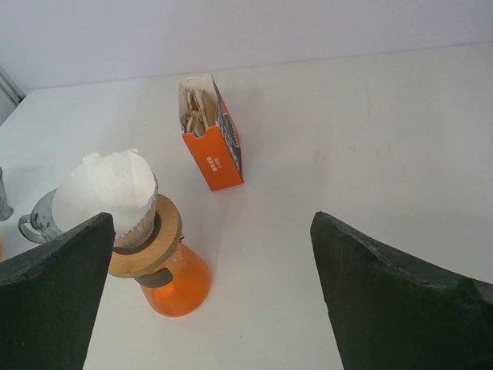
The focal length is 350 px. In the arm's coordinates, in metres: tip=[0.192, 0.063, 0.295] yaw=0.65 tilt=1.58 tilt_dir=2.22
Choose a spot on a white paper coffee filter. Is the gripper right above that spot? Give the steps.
White paper coffee filter: at (110, 185)
Going straight down, the gripper lands at: (284, 364)
Offset right in the image ≈ -0.132 m
Offset up in the image ≈ 0.128 m
Image right, in the arm's axes = (cos(yaw), sin(yaw)) = (cos(0.65), sin(0.65)) = (0.796, 0.605)
Image up, in the arm's axes = (-sin(yaw), cos(yaw)) = (-0.605, 0.796)
Move = offset right × image right + offset up × image up = -0.132 × (0.796, 0.605) + 0.128 × (-0.605, 0.796) = (-0.183, 0.022) m
New position = tip + move = (0.192, 0.063) + (-0.183, 0.022) = (0.009, 0.085) m
Distance to move = √((-0.183)² + 0.022²) = 0.184 m
Lined up (within 0.02 m)? 0.184 ≥ 0.02, so no
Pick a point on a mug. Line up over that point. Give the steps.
Mug: at (39, 217)
Going straight down, the gripper lands at: (284, 364)
Offset right in the image ≈ -0.320 m
Offset up in the image ≈ 0.194 m
Image right, in the arm's axes = (cos(yaw), sin(yaw)) = (cos(0.65), sin(0.65)) = (0.796, 0.605)
Image up, in the arm's axes = (-sin(yaw), cos(yaw)) = (-0.605, 0.796)
Move = offset right × image right + offset up × image up = -0.320 × (0.796, 0.605) + 0.194 × (-0.605, 0.796) = (-0.372, -0.039) m
New position = tip + move = (0.192, 0.063) + (-0.372, -0.039) = (-0.180, 0.024) m
Distance to move = √((-0.372)² + (-0.039)²) = 0.374 m
Lined up before the move (within 0.02 m)? 0.374 ≥ 0.02, so no
